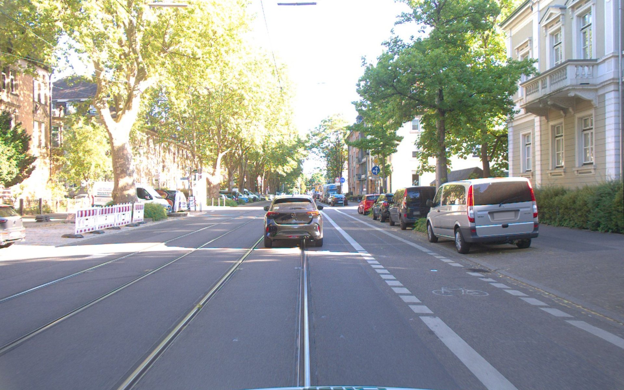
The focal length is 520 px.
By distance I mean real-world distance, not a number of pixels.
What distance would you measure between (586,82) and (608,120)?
5.33 feet

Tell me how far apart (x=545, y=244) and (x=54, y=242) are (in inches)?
643

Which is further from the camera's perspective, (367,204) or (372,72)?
(367,204)

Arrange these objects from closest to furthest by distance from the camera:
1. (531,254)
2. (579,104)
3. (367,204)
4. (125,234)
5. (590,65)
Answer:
(531,254)
(590,65)
(579,104)
(125,234)
(367,204)

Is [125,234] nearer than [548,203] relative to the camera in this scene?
No

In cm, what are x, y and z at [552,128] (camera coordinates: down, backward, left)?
(-264, -2286, -1024)

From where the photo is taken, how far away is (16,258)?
566 inches

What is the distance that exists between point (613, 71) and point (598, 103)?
54.7 inches

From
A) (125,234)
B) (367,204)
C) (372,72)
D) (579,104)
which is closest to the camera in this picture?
(372,72)

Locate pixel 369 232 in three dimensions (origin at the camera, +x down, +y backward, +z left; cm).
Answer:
(153, -2050, -205)

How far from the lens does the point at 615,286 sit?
28.1 feet

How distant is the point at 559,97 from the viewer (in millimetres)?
20732

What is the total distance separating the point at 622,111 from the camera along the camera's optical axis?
17.9 m

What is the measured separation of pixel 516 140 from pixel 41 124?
38.4 meters

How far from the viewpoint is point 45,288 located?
884cm

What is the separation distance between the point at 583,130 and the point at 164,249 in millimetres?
16316

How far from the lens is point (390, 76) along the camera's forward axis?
1787 centimetres

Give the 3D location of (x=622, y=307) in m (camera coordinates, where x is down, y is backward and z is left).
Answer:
(1.54, -7.36, -4.28)

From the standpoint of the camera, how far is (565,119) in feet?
70.6

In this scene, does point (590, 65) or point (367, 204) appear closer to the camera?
point (590, 65)

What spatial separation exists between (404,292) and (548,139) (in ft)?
58.0

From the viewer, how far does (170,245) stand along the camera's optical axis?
15868 millimetres

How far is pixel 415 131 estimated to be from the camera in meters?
58.5
